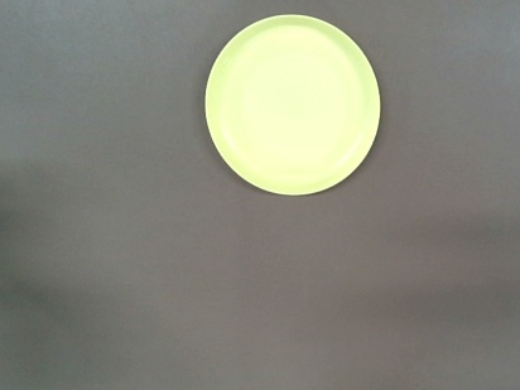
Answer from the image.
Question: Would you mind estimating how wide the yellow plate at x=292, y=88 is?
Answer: 18.3 cm.

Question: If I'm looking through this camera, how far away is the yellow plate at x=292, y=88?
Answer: 52.1 cm.

